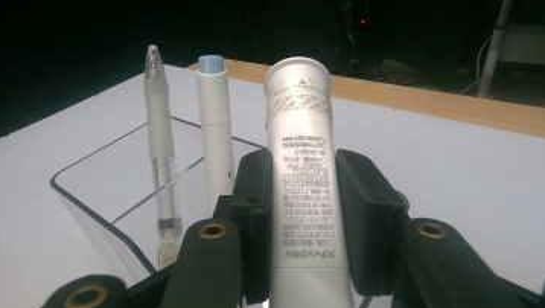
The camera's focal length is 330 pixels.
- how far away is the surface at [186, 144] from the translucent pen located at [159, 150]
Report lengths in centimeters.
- 1.4 cm
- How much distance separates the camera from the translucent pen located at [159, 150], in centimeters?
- 16.1 cm
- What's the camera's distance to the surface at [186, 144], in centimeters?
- 16.6 cm
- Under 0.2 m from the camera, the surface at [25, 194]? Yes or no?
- no
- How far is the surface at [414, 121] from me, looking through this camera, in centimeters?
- 32.5 cm
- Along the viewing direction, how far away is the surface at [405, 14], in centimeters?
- 168.1 cm
